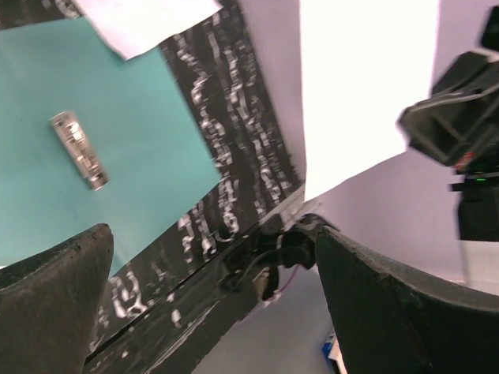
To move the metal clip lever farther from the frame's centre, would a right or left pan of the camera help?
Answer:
right
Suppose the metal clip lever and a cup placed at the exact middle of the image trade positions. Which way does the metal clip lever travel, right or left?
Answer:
right
